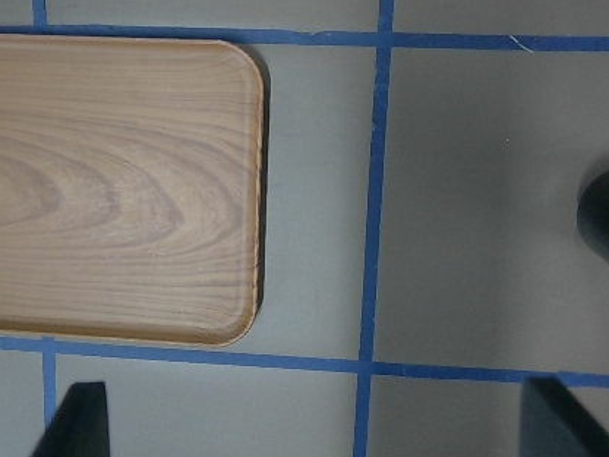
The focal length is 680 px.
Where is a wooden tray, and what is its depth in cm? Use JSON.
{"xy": [50, 183], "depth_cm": 49.7}
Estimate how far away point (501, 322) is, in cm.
48.6
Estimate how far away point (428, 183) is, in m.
0.474
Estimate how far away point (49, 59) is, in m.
0.482
